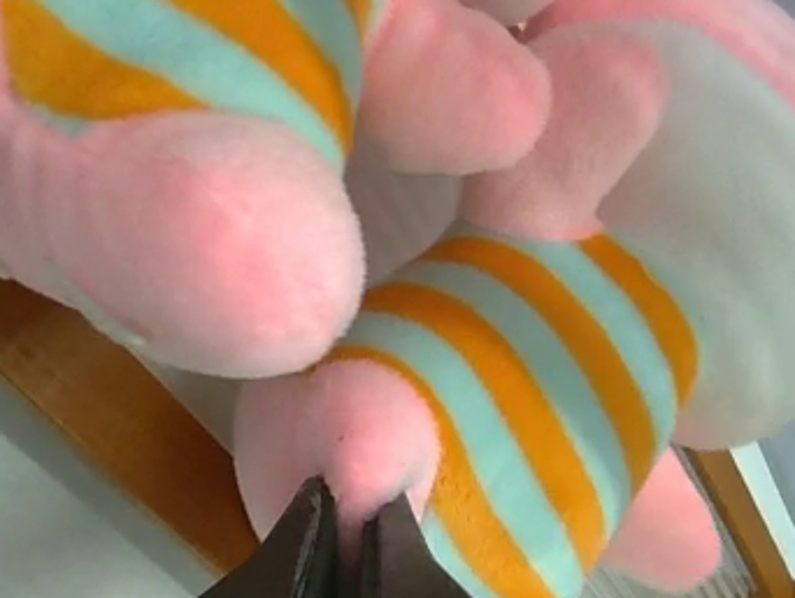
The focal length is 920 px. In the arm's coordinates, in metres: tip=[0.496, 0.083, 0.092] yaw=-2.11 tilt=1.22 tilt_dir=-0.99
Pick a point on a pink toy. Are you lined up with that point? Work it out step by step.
Pink toy: pixel (96, 45)
Spot straight below the gripper: (174, 495)
Error right in the image ≈ -0.057 m
Error up in the image ≈ 0.051 m
Image right, in the arm's axes = (cos(yaw), sin(yaw)) = (cos(-2.11), sin(-2.11)) = (-0.513, -0.858)
Image up, in the arm's axes = (-sin(yaw), cos(yaw)) = (0.858, -0.513)
Move = error right × image right + error up × image up = -0.057 × (-0.513, -0.858) + 0.051 × (0.858, -0.513) = (0.073, 0.023) m
New position = tip + move = (0.496, 0.083) + (0.073, 0.023) = (0.569, 0.106) m
Distance to move = √(0.073² + 0.023²) = 0.077 m
Lined up (within 0.02 m)? 0.077 ≥ 0.02, so no
